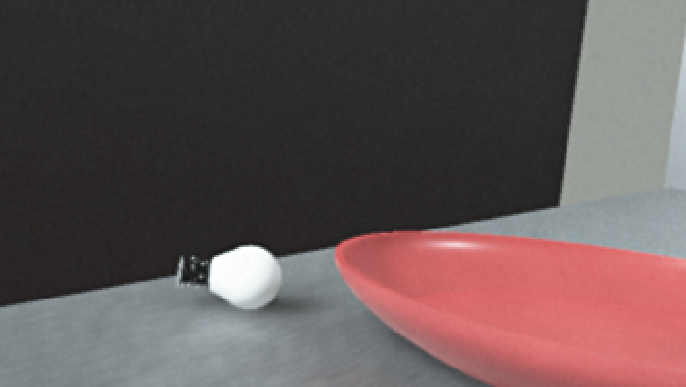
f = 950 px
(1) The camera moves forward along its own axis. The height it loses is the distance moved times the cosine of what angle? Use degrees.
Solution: 85°
